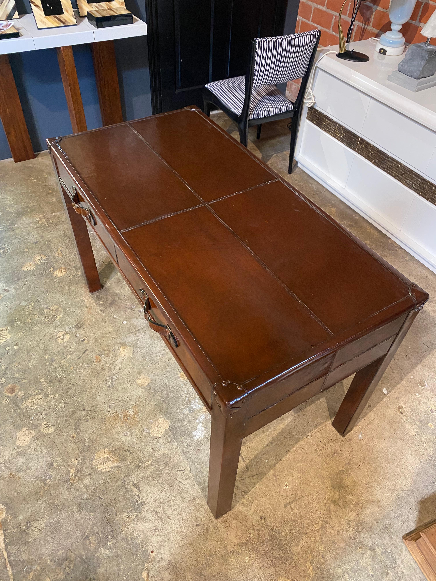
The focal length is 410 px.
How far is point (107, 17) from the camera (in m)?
2.350
